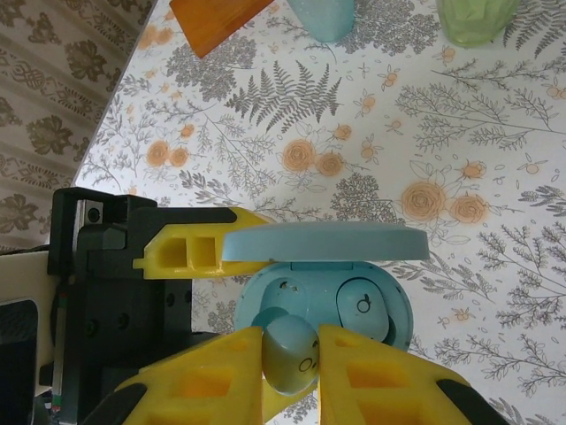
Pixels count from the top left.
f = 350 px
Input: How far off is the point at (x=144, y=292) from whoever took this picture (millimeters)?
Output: The camera is 151 millimeters from the point at (x=144, y=292).
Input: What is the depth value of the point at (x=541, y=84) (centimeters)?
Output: Estimated at 32.5 centimeters.
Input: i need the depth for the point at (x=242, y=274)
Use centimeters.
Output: 12.5 centimeters.
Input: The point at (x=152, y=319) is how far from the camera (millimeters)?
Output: Somewhere near 155 millimeters.
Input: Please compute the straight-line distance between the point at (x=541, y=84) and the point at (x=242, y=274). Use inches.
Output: roughly 14.1 inches
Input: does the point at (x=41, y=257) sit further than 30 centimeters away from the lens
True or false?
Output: false
